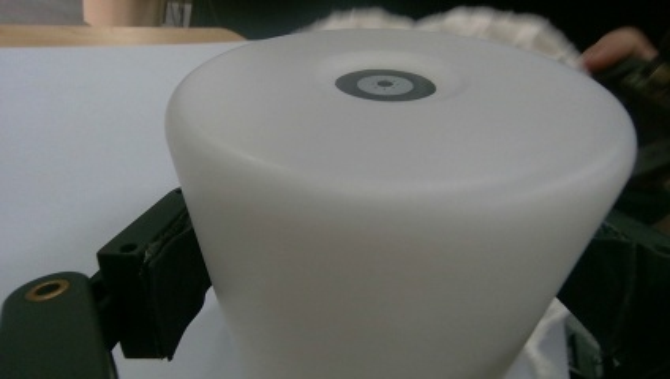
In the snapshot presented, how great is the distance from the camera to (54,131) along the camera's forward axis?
0.238m

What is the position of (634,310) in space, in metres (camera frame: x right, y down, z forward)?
(0.058, 0.023, 0.066)

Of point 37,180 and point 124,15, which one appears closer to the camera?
point 37,180

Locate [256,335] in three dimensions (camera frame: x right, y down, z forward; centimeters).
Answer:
(-1.6, 3.0, 7.0)

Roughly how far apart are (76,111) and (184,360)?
21.7 centimetres

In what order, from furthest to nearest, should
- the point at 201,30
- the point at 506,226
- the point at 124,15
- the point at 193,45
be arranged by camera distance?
the point at 124,15, the point at 201,30, the point at 193,45, the point at 506,226

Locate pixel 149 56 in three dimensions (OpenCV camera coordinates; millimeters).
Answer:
(-204, -147, 374)

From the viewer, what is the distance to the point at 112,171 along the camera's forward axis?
230mm

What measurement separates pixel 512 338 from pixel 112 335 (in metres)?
0.079

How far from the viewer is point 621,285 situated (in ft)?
0.219

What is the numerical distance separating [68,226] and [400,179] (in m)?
0.213

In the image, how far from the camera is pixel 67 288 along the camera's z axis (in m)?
0.065

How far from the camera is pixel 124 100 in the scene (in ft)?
0.972

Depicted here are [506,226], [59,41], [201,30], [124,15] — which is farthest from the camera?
[124,15]

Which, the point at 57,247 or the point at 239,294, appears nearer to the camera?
the point at 239,294

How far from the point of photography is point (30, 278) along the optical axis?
0.528 ft

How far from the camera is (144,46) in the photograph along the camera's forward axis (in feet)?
1.274

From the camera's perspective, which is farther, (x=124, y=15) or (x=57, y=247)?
(x=124, y=15)

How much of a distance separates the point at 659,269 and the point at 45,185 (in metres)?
0.271

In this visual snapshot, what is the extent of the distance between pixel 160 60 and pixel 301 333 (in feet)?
1.315

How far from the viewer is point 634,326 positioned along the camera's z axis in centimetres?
6.7

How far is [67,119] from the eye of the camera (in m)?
0.253
